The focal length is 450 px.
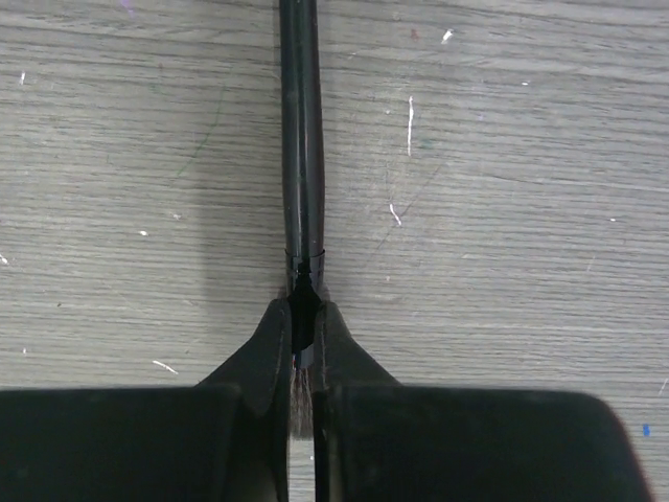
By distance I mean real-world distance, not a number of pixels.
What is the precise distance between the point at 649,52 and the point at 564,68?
0.02 meters

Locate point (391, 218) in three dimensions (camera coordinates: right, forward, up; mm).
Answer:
(18, 142, 10)

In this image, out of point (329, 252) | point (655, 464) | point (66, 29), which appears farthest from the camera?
point (655, 464)

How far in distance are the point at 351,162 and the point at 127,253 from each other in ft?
0.24

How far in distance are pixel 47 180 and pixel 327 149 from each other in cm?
8.2

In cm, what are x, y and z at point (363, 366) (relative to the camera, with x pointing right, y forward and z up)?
(0.6, 9.0, -2.3)

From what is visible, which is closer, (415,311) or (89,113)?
(89,113)

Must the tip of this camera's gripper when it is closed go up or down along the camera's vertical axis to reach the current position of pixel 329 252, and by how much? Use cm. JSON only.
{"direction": "up", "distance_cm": 1.9}

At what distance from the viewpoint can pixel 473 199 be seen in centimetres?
14.3

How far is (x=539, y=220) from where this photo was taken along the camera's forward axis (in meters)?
0.15

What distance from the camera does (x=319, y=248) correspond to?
13.6cm

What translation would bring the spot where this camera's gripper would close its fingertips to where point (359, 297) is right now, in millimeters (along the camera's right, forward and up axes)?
(19, 4, 4)

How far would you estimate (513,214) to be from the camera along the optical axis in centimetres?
14.6

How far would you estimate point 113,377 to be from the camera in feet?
0.51

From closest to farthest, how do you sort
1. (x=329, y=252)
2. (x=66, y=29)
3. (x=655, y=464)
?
(x=66, y=29)
(x=329, y=252)
(x=655, y=464)

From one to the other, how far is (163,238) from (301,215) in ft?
0.14

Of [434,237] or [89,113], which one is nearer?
[89,113]

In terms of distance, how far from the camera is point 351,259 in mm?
146

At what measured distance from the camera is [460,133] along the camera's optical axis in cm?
13.4

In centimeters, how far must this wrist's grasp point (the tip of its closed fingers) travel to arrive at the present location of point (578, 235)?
9.4

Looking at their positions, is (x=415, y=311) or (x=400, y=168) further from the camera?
(x=415, y=311)

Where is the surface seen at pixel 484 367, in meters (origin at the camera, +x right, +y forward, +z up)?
(0.056, 0.170, -0.043)

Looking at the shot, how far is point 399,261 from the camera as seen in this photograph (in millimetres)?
149

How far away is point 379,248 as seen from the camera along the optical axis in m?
0.15

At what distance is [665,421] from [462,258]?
12.4cm

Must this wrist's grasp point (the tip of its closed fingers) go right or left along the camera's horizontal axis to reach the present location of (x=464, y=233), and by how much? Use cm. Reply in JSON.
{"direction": "right", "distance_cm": 5.2}

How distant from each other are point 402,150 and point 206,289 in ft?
0.25
